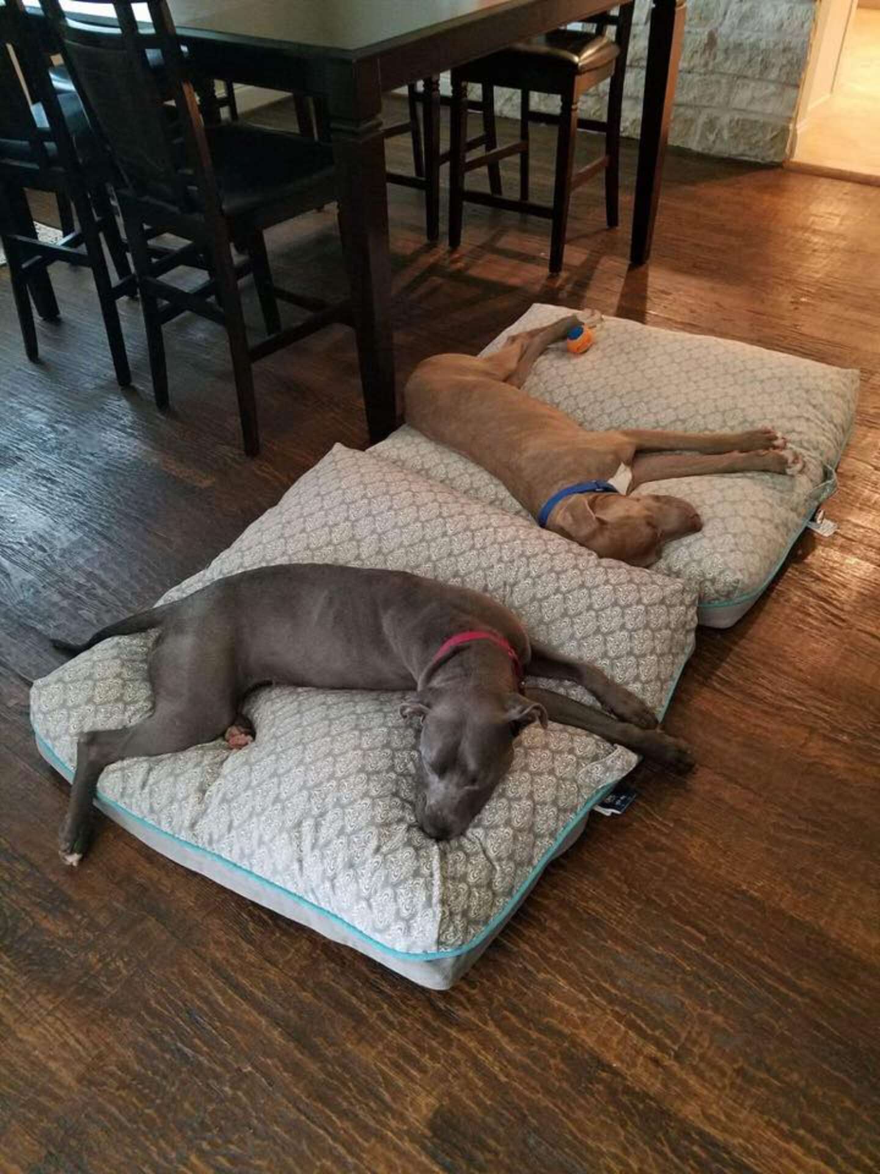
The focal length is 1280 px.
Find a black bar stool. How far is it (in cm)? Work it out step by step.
Location: (564, 80)
Endpoints: (456, 247), (628, 2)
Apparent size = sqrt((628 - 456)^2 + (247 - 2)^2) = 299 px
Actual size ≈ 81.9 cm
Distance = focal length * actual size / apparent size = 1280 * 81.9 / 299 = 350.6 cm
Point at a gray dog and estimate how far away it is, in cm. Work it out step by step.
Location: (355, 658)
Endpoints: (55, 644), (689, 751)
Apparent size = sqrt((689 - 55)^2 + (751 - 644)^2) = 643 px
Actual size ≈ 111.3 cm
Distance = focal length * actual size / apparent size = 1280 * 111.3 / 643 = 221.6 cm
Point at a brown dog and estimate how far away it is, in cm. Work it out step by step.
Location: (576, 452)
Endpoints: (407, 389), (791, 473)
Apparent size = sqrt((791 - 407)^2 + (473 - 389)^2) = 393 px
Actual size ≈ 80.8 cm
Distance = focal length * actual size / apparent size = 1280 * 80.8 / 393 = 263.2 cm
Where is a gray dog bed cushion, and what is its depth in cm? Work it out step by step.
Location: (360, 746)
Endpoints: (88, 858), (693, 595)
Apparent size = sqrt((693 - 88)^2 + (858 - 595)^2) = 660 px
Actual size ≈ 111.7 cm
Distance = focal length * actual size / apparent size = 1280 * 111.7 / 660 = 216.6 cm
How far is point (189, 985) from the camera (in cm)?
205.7
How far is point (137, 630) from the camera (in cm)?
235.3
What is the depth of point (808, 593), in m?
2.584
